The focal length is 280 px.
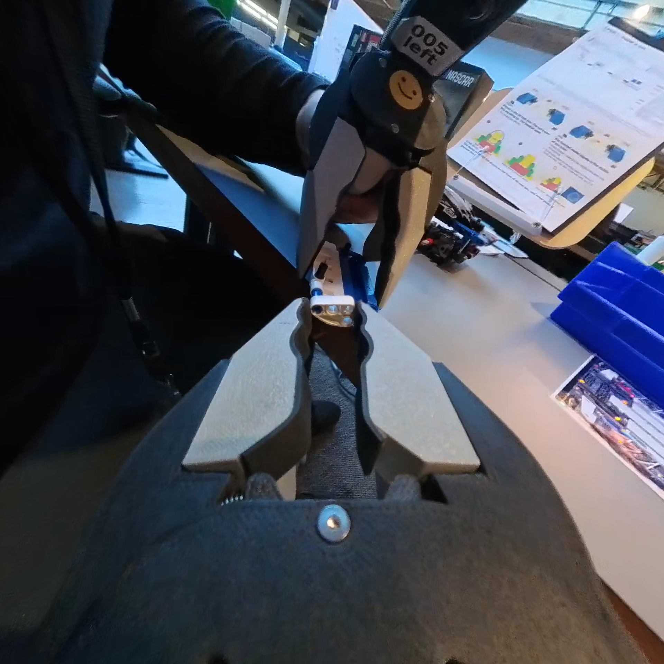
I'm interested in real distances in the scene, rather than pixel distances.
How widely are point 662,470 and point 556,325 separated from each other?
194mm

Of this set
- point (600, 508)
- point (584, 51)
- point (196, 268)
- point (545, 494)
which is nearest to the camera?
point (545, 494)

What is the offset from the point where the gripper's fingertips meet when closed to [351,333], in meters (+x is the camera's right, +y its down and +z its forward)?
(0.012, 0.015, 0.010)

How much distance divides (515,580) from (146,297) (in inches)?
11.24

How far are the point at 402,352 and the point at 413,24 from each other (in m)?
0.192

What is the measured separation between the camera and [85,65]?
13.7cm

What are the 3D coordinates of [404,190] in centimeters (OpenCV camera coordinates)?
(4.8, -9.5, 18.7)

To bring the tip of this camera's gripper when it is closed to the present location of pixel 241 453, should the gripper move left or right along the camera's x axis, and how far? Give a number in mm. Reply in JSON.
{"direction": "left", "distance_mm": 21}

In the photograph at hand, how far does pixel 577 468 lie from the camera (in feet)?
0.493

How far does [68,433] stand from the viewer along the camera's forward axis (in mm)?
155

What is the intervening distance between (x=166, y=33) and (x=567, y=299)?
0.496m

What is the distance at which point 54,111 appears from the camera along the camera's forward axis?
0.400 feet

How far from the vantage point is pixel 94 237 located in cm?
15.8

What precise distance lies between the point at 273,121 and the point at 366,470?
0.300m

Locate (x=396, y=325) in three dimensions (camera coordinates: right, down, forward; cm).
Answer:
(4.4, -0.4, 18.9)

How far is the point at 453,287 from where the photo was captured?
29.3 cm

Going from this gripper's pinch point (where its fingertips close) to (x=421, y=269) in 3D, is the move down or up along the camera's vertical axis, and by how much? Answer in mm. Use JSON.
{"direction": "up", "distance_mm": 52}

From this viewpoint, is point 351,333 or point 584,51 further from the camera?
point 584,51

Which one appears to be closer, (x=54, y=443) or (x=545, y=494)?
(x=545, y=494)

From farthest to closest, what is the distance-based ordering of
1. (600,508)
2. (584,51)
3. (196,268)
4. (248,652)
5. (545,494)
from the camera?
(584,51), (196,268), (600,508), (545,494), (248,652)

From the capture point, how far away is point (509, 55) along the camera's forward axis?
4.421m

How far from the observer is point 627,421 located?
220 mm

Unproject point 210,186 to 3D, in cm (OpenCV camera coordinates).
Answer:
(-10.5, -12.5, 23.9)

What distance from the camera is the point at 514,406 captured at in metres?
0.171

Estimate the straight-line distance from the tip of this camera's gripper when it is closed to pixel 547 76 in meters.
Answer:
0.800

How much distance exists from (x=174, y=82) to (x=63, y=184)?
0.698 ft

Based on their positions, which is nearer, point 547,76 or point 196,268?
point 196,268
